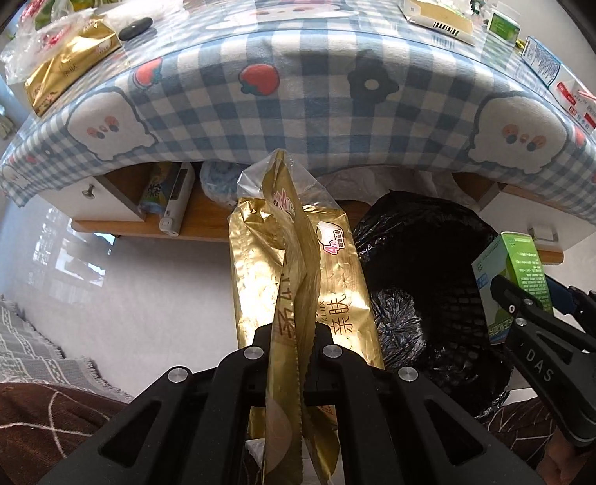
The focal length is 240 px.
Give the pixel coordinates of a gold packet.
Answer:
(70, 69)

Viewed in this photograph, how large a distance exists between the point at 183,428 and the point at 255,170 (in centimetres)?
14.7

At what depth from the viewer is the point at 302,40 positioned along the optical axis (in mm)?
94

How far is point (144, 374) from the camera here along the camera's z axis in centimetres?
44.8

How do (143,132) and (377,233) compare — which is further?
(377,233)

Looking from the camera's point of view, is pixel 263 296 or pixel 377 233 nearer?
pixel 263 296

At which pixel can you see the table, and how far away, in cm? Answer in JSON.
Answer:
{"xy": [208, 221], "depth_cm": 39.9}

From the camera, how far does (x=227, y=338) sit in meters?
0.47

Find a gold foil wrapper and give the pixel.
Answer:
[293,265]

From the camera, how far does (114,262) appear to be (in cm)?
55.9

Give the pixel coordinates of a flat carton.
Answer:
(437, 14)

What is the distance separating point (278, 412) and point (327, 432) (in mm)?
48

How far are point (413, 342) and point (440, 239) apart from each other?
10.12 inches

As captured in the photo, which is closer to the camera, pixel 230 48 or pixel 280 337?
pixel 280 337

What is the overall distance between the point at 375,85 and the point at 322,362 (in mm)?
141

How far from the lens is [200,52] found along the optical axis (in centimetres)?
10.0

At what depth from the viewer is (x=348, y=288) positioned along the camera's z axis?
0.454 ft

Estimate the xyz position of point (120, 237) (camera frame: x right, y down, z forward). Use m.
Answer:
(-0.536, -0.020, 0.586)

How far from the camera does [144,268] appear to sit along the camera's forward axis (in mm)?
544

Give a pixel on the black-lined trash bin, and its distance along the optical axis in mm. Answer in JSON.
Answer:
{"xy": [442, 265], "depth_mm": 342}

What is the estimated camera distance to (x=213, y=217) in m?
0.40

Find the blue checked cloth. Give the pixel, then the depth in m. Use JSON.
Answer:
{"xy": [313, 108], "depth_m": 0.130}

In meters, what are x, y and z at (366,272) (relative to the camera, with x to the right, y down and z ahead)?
(0.080, 0.034, 0.273)
